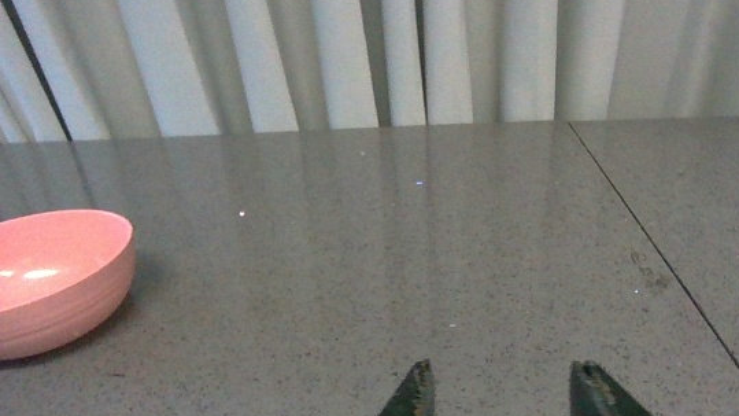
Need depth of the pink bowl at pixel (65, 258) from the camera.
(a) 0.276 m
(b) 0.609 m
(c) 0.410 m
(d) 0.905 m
(c)
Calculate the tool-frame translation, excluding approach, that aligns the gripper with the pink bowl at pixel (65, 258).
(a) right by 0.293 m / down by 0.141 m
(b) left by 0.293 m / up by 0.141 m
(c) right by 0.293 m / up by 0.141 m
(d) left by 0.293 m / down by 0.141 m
(d)
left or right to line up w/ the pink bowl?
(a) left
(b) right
(a)
